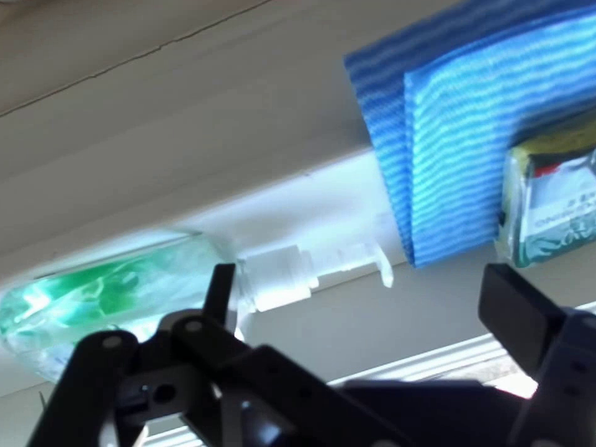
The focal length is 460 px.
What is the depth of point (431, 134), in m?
0.180
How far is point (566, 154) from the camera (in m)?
0.182
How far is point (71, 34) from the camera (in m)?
0.349
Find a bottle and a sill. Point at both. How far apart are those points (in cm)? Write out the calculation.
Bottle: at (116, 288), depth ≈ 21.1 cm
Sill: at (331, 192), depth ≈ 21.0 cm
Offset across the image ≈ 10.9 cm
Depth offset = 21.1 - 21.0 = 0.1 cm
Distance = √(offset across the image² + depth offset²) = √(10.9² + 0.1²) = 10.9 cm
